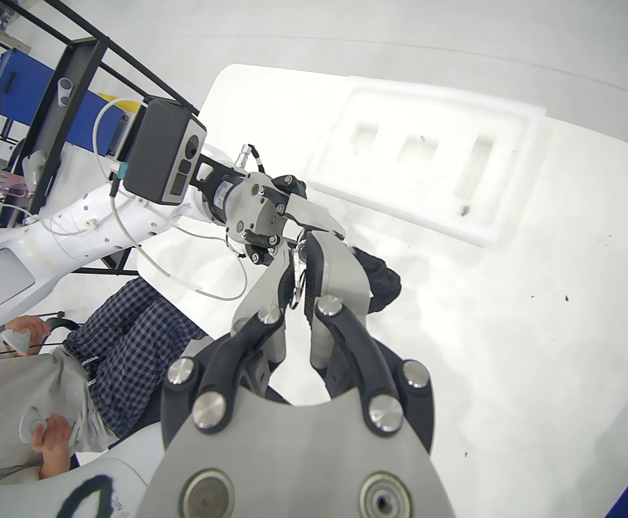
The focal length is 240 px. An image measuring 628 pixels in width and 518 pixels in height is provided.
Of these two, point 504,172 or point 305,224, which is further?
point 504,172

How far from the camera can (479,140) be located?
1.070 feet

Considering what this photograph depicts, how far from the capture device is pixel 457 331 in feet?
1.098

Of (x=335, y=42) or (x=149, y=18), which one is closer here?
(x=335, y=42)

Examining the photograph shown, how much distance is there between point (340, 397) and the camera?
0.200 ft

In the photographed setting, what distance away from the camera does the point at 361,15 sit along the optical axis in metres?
1.128

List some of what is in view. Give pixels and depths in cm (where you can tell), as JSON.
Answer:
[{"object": "tray", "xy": [427, 162], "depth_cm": 35.4}, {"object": "key", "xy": [297, 275]}]

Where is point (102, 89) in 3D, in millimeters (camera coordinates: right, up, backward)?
(-1847, 1425, -1939)

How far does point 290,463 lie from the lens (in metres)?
0.049

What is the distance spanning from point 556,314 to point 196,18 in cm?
255.5

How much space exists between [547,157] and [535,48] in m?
1.012

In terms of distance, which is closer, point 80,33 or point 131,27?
point 131,27

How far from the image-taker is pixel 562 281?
293mm

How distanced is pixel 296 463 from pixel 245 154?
0.947 ft

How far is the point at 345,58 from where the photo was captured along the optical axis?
1.129m

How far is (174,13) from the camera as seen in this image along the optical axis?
1.770 m

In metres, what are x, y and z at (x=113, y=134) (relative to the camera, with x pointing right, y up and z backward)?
(-1.451, 0.847, -1.650)

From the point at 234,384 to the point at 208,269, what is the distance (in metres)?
0.498
